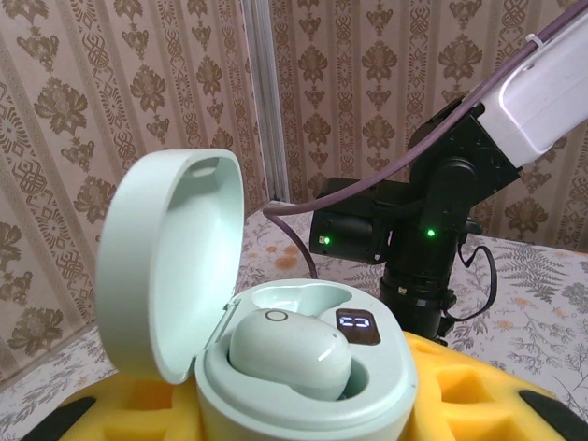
Operator: Estimate the camera's range to the mint charging case at 370,388.
Robot: The mint charging case at 370,388 appears at a camera distance of 5.6 centimetres.
Operator: I'd like the distance from the camera to the point at 237,314.
Robot: From the viewpoint of this photo, the point at 237,314 is 8.0 centimetres away.
Operator: I'd like the distance from the camera to the point at 351,251.
Robot: The distance from the camera to the point at 351,251 is 32.1 centimetres.
Operator: Work out how far the point at 578,397 is from the camera's viewpoint.
Robot: The photo places the point at 578,397 at a depth of 36.1 centimetres.
